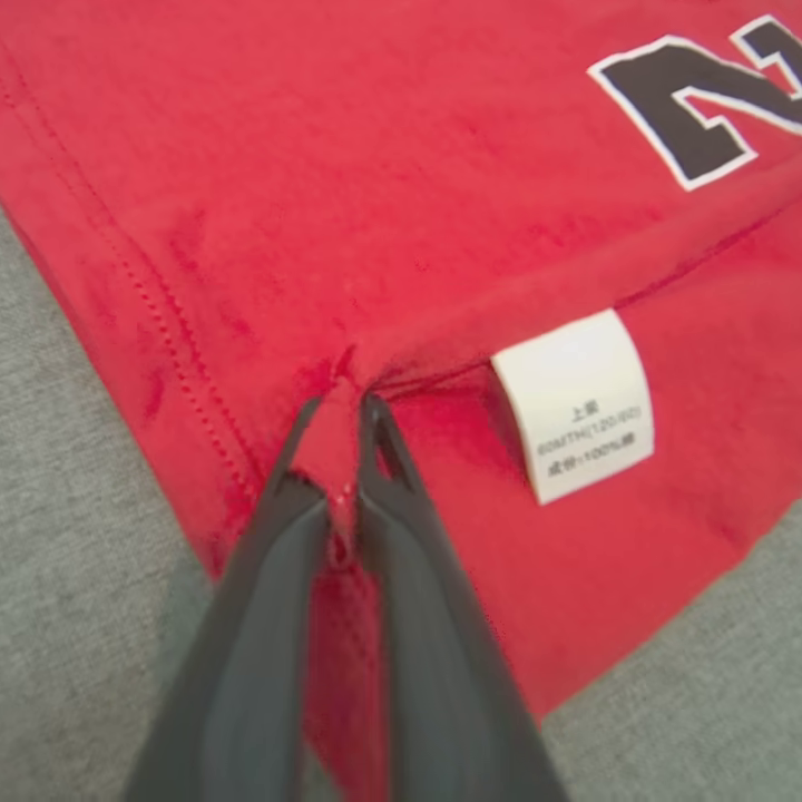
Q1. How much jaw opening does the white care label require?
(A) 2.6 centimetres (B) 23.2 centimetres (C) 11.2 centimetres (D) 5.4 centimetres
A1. (A)

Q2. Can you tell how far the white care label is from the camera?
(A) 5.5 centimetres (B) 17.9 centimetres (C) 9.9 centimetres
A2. (C)

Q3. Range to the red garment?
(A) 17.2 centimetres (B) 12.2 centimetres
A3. (B)

